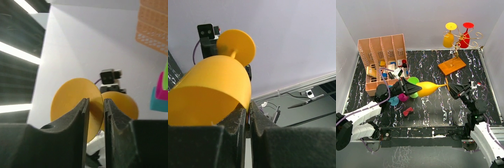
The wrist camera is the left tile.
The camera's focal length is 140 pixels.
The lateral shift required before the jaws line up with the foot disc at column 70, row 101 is 2.8 cm to the left.
